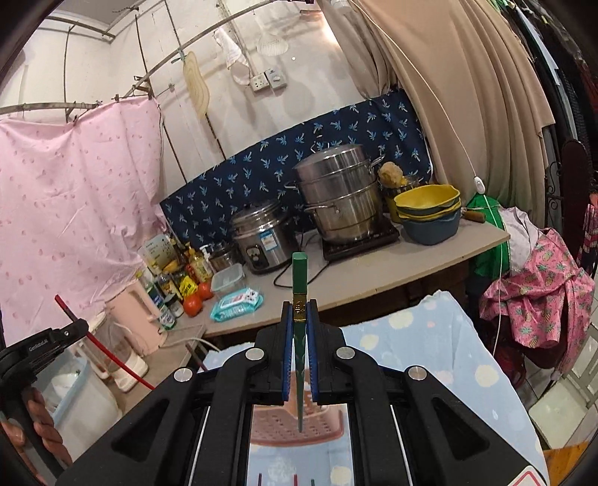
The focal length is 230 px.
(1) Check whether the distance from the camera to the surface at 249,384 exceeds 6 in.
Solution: nope
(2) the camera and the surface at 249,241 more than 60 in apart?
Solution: nope
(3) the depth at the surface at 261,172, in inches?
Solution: around 42.2 in
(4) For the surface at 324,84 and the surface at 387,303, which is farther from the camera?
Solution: the surface at 324,84
